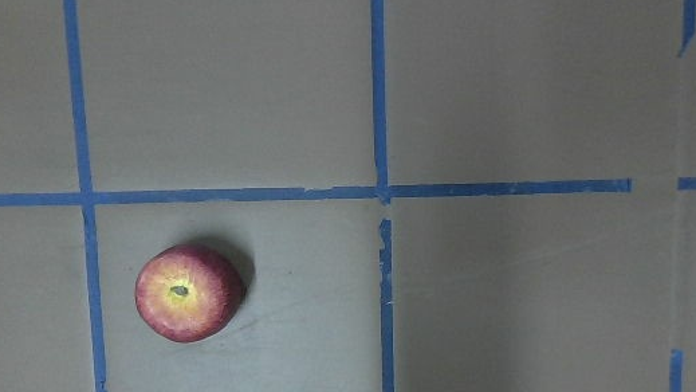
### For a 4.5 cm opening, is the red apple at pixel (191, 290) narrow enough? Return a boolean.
false

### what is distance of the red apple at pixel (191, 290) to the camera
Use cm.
44.9

